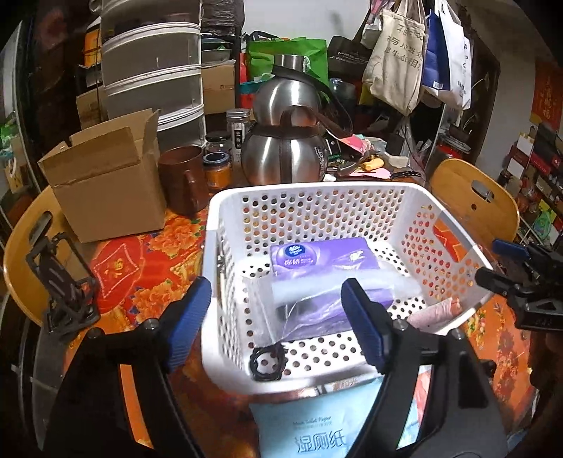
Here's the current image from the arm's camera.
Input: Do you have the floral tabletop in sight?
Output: yes
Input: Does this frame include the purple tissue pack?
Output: yes
